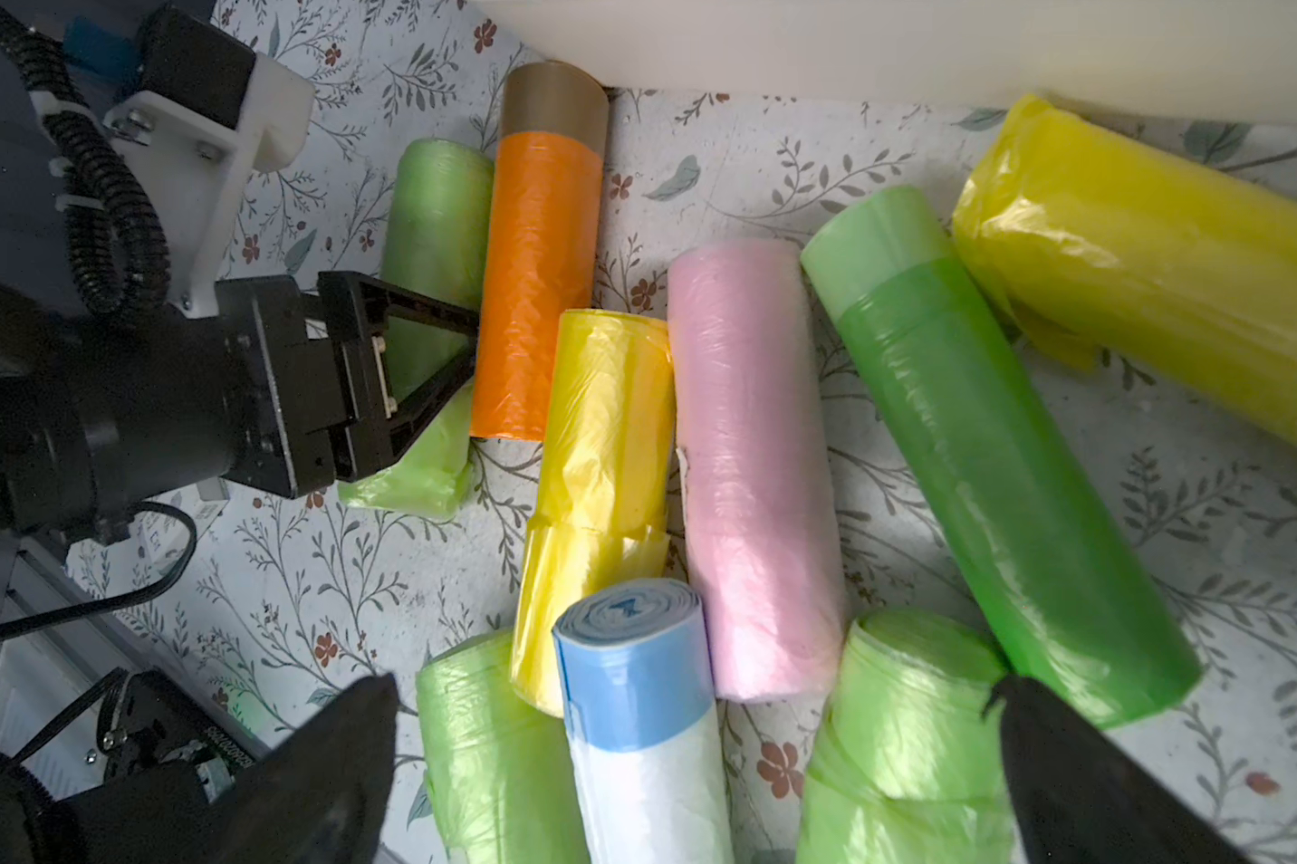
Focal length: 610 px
If I'm facing the camera, should I look to my right or left of the blue-and-white roll at (x=630, y=638) to find the green roll at (x=1065, y=593)?
Answer:
Left.
Going to the green roll at (x=1065, y=593) after the blue-and-white roll at (x=630, y=638), would the gripper head left or right?
Answer:
Right.
